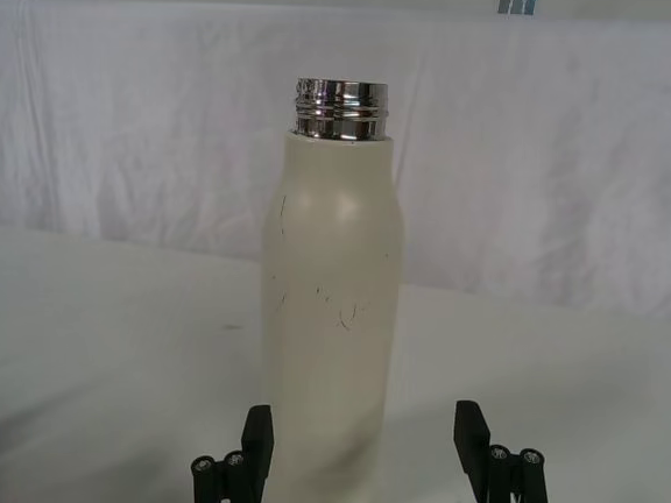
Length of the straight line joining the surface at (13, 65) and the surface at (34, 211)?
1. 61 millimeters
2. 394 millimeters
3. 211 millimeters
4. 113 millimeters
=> 3. 211 millimeters
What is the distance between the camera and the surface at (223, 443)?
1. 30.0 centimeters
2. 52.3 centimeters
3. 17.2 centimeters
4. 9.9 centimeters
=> 1. 30.0 centimeters
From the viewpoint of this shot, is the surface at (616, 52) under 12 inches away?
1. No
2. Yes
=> 1. No
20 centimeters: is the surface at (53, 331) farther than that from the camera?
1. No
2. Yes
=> 2. Yes
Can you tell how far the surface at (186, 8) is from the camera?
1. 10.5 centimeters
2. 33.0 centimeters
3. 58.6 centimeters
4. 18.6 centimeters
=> 3. 58.6 centimeters
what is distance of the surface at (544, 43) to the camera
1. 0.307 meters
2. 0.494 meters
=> 2. 0.494 meters
